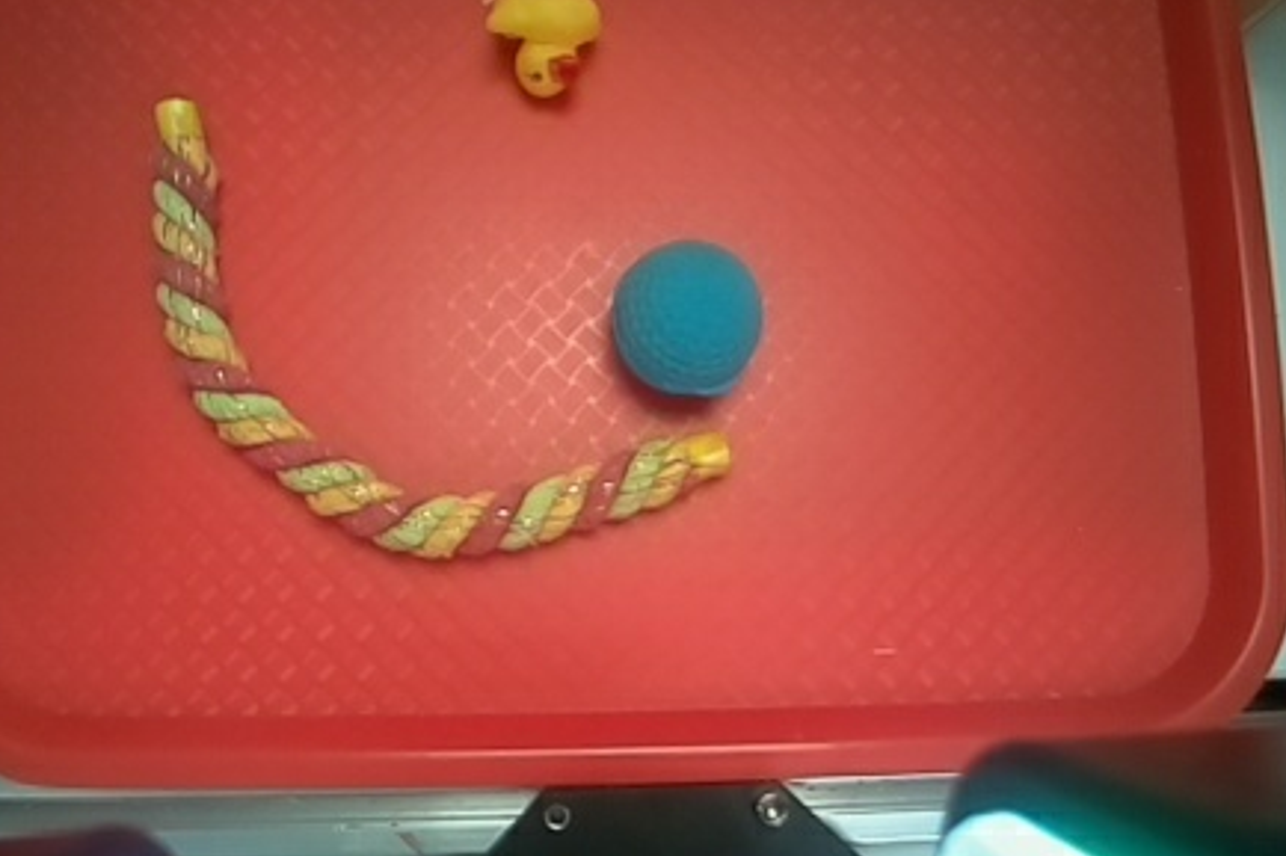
For the blue ball, the width is 1.6 inches.
The distance between the lens and the yellow rubber duck is 10.6 inches.
The camera is separated from the blue ball by 10.0 inches.
